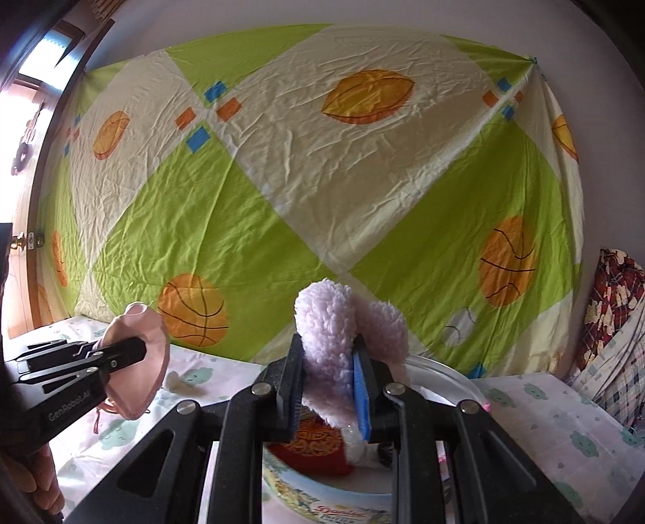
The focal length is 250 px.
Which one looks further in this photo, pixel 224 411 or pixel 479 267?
pixel 479 267

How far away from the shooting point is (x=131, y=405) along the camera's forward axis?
0.122 metres

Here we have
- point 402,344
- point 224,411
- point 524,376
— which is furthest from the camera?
point 524,376

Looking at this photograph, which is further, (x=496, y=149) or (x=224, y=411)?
(x=496, y=149)

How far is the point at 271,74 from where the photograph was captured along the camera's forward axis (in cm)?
31.0

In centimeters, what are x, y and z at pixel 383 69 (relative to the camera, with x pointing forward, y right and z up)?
(30.1, 9.9, 35.4)

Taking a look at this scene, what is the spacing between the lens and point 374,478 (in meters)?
0.170

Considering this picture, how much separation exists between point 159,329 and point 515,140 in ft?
1.974

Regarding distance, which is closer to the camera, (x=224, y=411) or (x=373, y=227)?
(x=224, y=411)

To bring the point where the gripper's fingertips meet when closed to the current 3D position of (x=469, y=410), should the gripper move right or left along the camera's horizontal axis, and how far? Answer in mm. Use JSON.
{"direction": "right", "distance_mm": 46}

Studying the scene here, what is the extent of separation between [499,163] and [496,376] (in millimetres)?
402

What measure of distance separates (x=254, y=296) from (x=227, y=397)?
159mm

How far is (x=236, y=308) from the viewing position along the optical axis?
379 millimetres

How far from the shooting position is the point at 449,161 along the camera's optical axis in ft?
1.045

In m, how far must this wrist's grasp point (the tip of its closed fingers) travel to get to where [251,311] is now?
0.279

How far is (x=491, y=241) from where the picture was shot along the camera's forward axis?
13.74 inches

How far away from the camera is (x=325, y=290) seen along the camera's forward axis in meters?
0.124

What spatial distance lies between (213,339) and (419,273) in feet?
1.214

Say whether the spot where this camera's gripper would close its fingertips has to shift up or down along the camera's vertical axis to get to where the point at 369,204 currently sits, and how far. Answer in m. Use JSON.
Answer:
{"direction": "up", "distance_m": 0.141}

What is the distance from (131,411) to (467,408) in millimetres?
205

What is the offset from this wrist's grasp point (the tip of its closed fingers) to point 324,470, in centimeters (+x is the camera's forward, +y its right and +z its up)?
(4.3, -0.2, -13.6)

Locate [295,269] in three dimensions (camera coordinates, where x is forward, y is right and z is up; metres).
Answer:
(0.361, -0.043, 0.011)

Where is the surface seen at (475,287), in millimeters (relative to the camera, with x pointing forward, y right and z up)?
(362, 253, -17)

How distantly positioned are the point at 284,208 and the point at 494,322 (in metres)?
0.403

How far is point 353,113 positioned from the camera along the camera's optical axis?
0.318 m

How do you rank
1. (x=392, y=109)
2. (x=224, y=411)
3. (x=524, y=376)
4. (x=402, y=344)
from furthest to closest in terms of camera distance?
(x=524, y=376) > (x=392, y=109) > (x=402, y=344) > (x=224, y=411)

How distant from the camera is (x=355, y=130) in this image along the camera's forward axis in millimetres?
322
